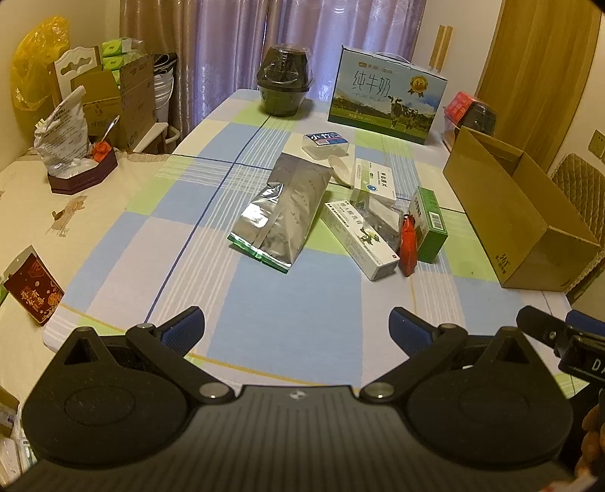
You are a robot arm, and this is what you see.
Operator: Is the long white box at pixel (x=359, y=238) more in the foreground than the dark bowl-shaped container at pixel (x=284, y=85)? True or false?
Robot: True
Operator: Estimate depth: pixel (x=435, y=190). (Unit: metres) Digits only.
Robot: 0.53
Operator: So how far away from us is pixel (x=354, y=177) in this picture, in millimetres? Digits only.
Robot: 462
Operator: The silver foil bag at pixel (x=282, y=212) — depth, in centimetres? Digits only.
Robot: 34
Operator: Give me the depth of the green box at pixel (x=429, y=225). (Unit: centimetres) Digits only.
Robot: 35
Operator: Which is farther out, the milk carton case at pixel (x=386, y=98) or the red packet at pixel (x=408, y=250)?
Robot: milk carton case
